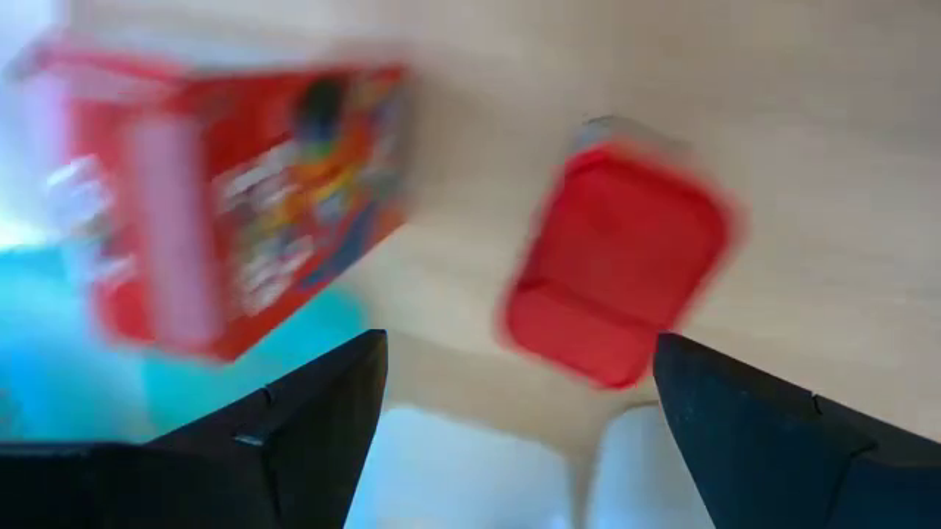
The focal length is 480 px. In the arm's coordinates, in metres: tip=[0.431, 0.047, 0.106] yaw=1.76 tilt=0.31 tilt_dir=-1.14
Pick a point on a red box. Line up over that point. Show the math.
Red box: at (221, 191)
Going straight down, the gripper lands at: (541, 296)
Offset right in the picture ≈ -0.072 m
Offset up in the picture ≈ 0.034 m
Picture right, in the arm's axes = (cos(yaw), sin(yaw)) = (cos(1.76), sin(1.76)) = (-0.188, 0.982)
Picture up, in the arm's axes = (-sin(yaw), cos(yaw)) = (-0.982, -0.188)
Move = offset right × picture right + offset up × picture up = -0.072 × (-0.188, 0.982) + 0.034 × (-0.982, -0.188) = (-0.020, -0.077) m
Goal = tip + move = (0.431, 0.047) + (-0.020, -0.077) = (0.411, -0.030) m
Length of the move = √((-0.020)² + (-0.077)²) = 0.080 m
Lined up before moving (within 0.02 m)? 0.080 ≥ 0.02, so no
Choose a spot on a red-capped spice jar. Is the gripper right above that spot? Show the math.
Red-capped spice jar: at (618, 268)
Going straight down, the gripper lands at: (541, 296)
Offset right in the picture ≈ 0.019 m
Offset up in the picture ≈ 0.011 m
Picture right, in the arm's axes = (cos(yaw), sin(yaw)) = (cos(1.76), sin(1.76)) = (-0.188, 0.982)
Picture up, in the arm's axes = (-sin(yaw), cos(yaw)) = (-0.982, -0.188)
Move = offset right × picture right + offset up × picture up = 0.019 × (-0.188, 0.982) + 0.011 × (-0.982, -0.188) = (-0.014, 0.017) m
Goal = tip + move = (0.431, 0.047) + (-0.014, 0.017) = (0.417, 0.064) m
Length of the move = √((-0.014)² + 0.017²) = 0.022 m
Lined up (within 0.02 m)? 0.022 ≥ 0.02, so no
